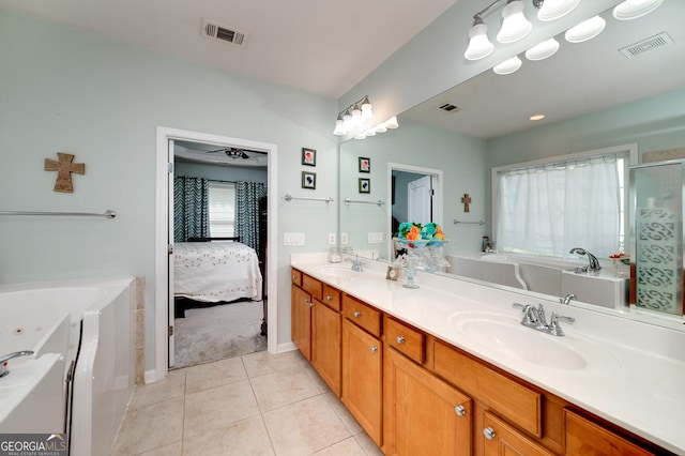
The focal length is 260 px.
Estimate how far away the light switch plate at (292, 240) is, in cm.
260.0
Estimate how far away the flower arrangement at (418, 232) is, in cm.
179.2
